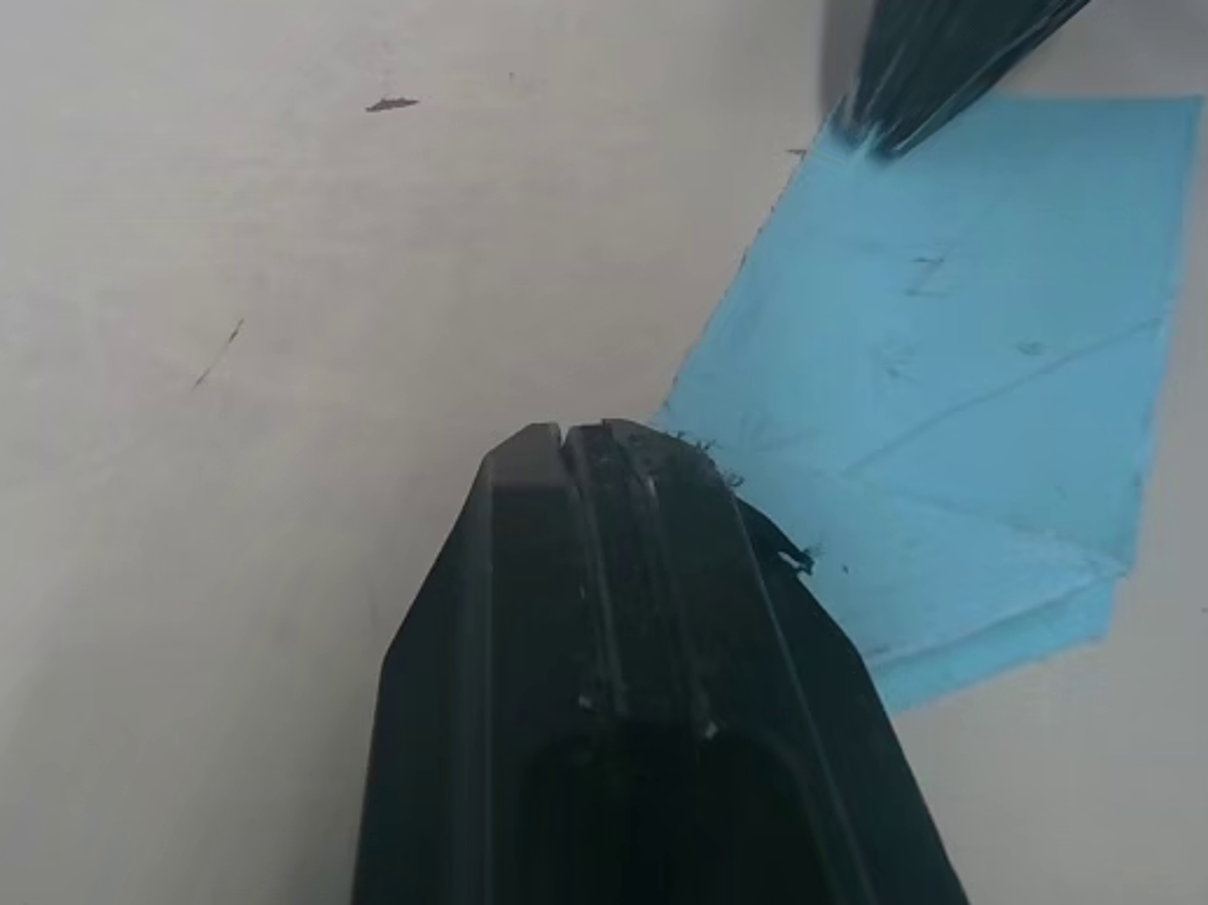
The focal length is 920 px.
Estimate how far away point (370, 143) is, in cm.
14.1
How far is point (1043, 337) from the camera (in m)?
0.108
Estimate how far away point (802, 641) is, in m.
0.064
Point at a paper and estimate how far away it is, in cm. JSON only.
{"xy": [921, 375], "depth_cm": 10.8}
